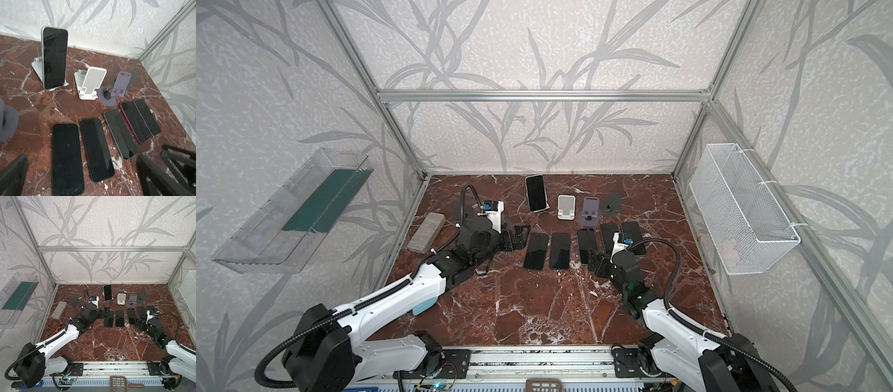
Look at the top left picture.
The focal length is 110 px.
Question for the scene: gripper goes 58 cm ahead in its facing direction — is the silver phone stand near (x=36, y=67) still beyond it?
no
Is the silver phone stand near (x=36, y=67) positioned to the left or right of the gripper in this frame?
Relative to the gripper, the silver phone stand near (x=36, y=67) is on the left.
